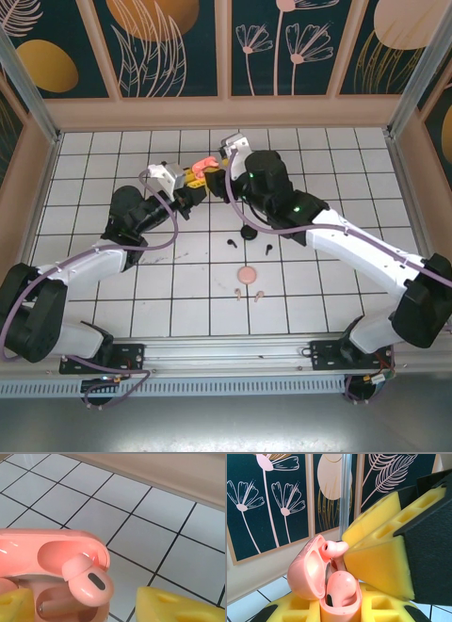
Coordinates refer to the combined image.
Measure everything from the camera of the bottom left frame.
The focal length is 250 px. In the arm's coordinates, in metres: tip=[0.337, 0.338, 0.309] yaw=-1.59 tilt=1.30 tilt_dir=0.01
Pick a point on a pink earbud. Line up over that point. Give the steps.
Pink earbud: pixel (86, 583)
Spot straight below the gripper: (84, 600)
Offset right in the picture ≈ 0.001 m
Offset up in the picture ≈ 0.002 m
Picture right, in the arm's axes = (cos(yaw), sin(yaw)) = (cos(-1.59), sin(-1.59)) = (-0.019, -1.000)
Picture up, in the arm's axes = (-sin(yaw), cos(yaw)) = (1.000, -0.019)
Move = offset right × picture right + offset up × picture up = 0.001 × (-0.019, -1.000) + 0.002 × (1.000, -0.019) = (0.002, -0.001) m
Target = tip + move = (0.337, 0.338) + (0.002, -0.001) = (0.339, 0.337) m
Length of the move = √(0.002² + (-0.001)²) = 0.002 m
Lined up to begin with (within 0.02 m)? 0.002 < 0.02, so yes
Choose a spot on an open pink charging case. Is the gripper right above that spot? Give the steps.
Open pink charging case: pixel (3, 554)
Spot straight below the gripper: (84, 600)
Offset right in the picture ≈ -0.032 m
Offset up in the picture ≈ 0.017 m
Picture right, in the arm's axes = (cos(yaw), sin(yaw)) = (cos(-1.59), sin(-1.59)) = (-0.019, -1.000)
Picture up, in the arm's axes = (-sin(yaw), cos(yaw)) = (1.000, -0.019)
Move = offset right × picture right + offset up × picture up = -0.032 × (-0.019, -1.000) + 0.017 × (1.000, -0.019) = (0.018, 0.032) m
Target = tip + move = (0.337, 0.338) + (0.018, 0.032) = (0.355, 0.370) m
Length of the move = √(0.018² + 0.032²) = 0.037 m
Lined up (within 0.02 m)? 0.037 ≥ 0.02, so no
